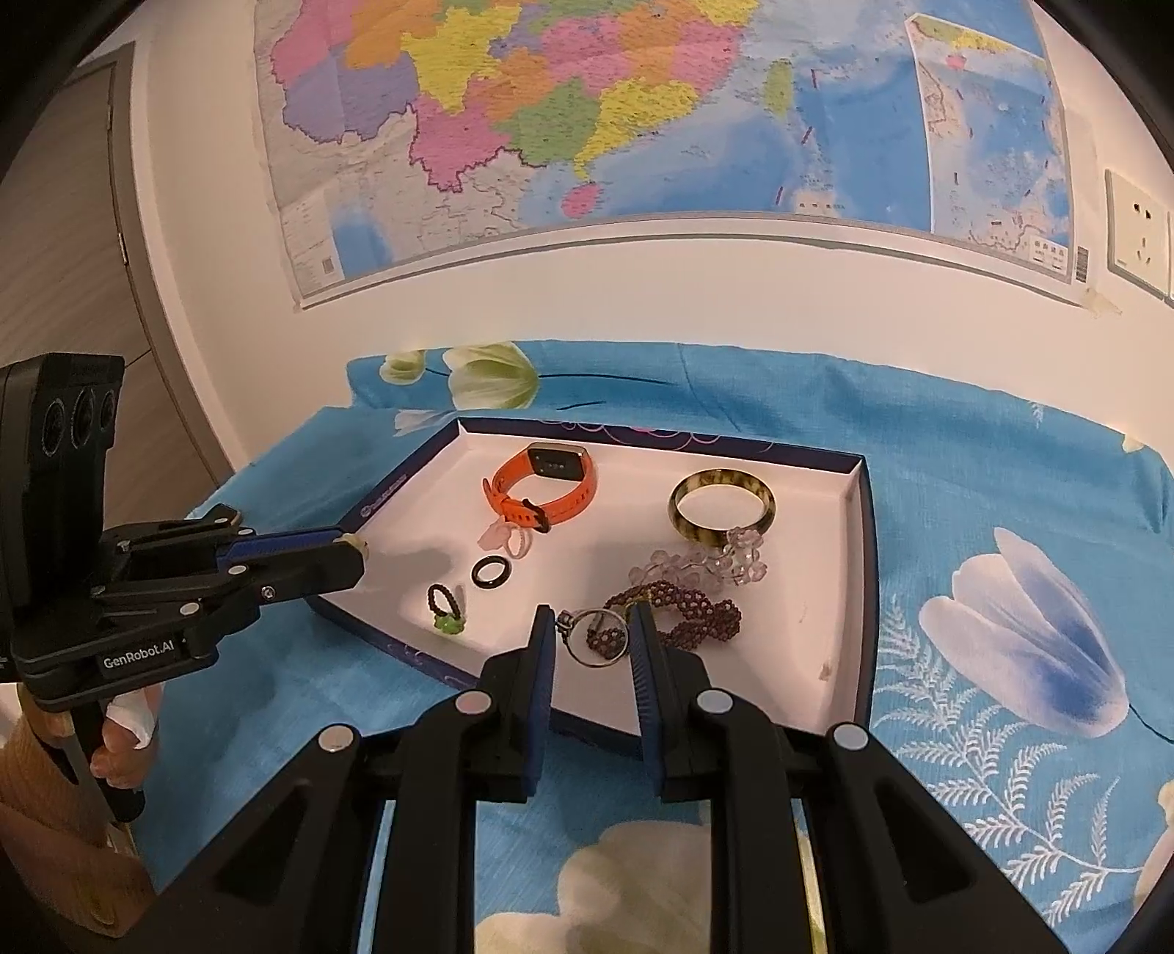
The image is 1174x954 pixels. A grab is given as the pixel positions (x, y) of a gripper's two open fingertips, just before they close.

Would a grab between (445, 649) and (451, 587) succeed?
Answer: Yes

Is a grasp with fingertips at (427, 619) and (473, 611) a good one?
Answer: Yes

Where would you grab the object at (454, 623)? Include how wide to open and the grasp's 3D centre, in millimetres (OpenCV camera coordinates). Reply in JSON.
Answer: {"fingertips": [[423, 619], [479, 613]], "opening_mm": 32, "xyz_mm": [-71, 55, 218]}

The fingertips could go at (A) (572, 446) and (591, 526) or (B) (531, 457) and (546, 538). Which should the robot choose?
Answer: B

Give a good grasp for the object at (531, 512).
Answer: [[474, 511], [608, 472]]

